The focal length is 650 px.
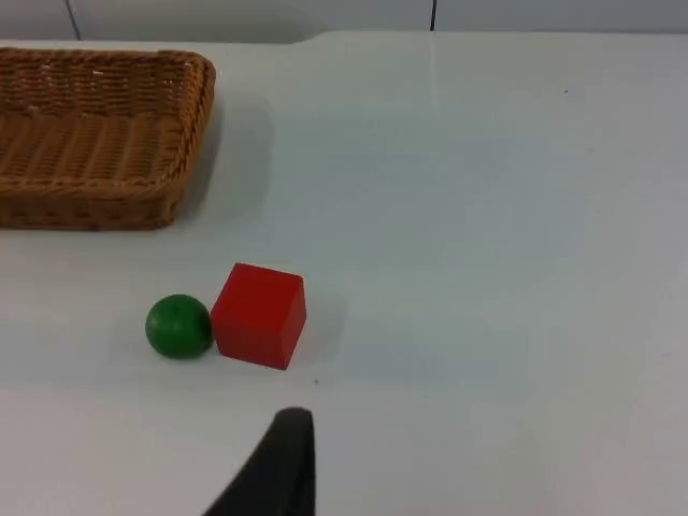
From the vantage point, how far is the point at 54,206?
50.7 cm

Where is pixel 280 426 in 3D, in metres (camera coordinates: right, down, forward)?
(-0.010, 0.025, 0.108)

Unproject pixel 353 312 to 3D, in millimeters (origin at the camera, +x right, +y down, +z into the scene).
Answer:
(8, 27, 487)

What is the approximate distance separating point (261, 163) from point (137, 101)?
134mm

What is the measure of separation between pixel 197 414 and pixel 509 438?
20.4cm

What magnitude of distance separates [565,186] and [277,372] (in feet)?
0.998

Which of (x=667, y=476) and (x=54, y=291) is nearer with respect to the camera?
(x=667, y=476)

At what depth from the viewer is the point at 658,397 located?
1.449 feet

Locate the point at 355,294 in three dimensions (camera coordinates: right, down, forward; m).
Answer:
(0.009, 0.013, 0.498)

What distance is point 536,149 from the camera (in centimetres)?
60.5

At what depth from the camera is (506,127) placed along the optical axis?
0.628 m

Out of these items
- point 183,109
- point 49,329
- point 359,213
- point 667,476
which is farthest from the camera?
point 183,109

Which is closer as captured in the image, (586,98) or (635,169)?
(635,169)

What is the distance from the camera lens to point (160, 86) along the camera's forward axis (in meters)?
0.606

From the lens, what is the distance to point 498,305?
491mm

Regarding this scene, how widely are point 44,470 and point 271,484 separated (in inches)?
14.86

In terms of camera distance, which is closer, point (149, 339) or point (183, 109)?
point (149, 339)

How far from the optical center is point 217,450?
418 millimetres

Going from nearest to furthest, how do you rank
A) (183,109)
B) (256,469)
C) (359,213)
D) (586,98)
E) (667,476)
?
(256,469) < (667,476) < (359,213) < (183,109) < (586,98)

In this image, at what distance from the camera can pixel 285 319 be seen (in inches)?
16.68

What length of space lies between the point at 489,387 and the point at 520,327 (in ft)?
0.190

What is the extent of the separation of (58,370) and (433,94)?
43.3 cm

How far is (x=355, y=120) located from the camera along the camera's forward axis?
63.6 centimetres
